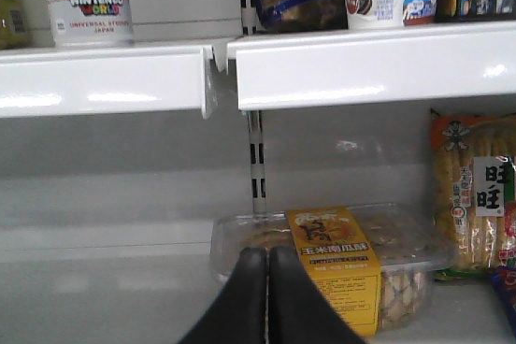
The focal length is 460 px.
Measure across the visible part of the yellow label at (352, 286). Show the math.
Actual size ≈ 15.0 cm
Edge pixels: (314, 209), (375, 332)
Size in the image = √((375 - 314)² + (332 - 209)²) = 137 px
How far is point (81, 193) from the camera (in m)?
0.65
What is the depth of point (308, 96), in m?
0.22
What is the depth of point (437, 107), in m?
0.59
